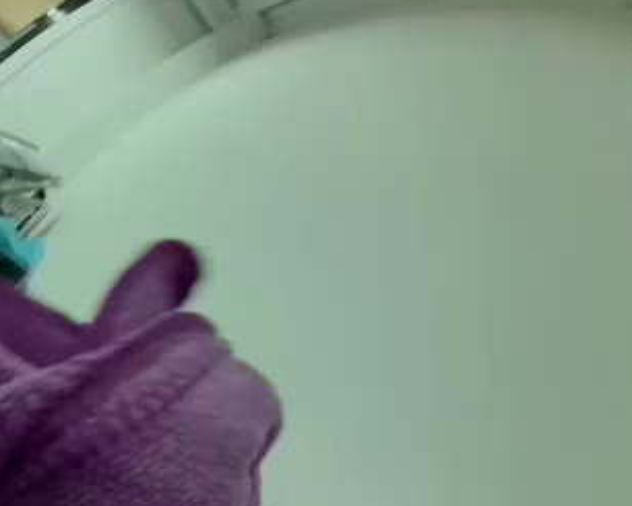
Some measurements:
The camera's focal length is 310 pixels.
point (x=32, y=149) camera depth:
82.3 centimetres
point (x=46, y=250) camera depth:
67.6 centimetres
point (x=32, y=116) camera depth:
124.6 centimetres
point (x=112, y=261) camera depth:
46.3 centimetres
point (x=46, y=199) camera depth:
89.1 centimetres
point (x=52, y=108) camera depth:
131.5 centimetres
